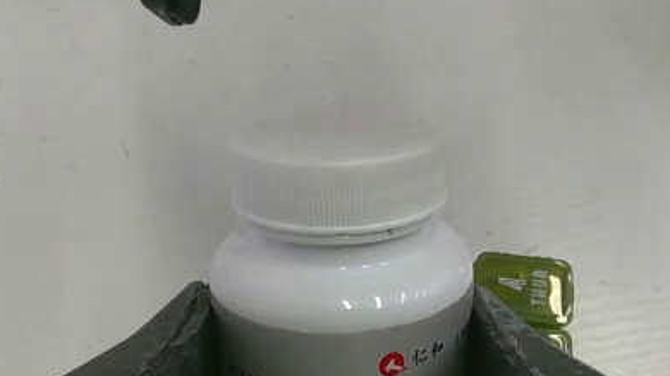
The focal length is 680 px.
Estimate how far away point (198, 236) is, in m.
0.31
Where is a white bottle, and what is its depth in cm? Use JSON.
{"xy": [342, 275], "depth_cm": 10.9}
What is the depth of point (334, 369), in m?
0.11
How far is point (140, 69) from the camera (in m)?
0.34
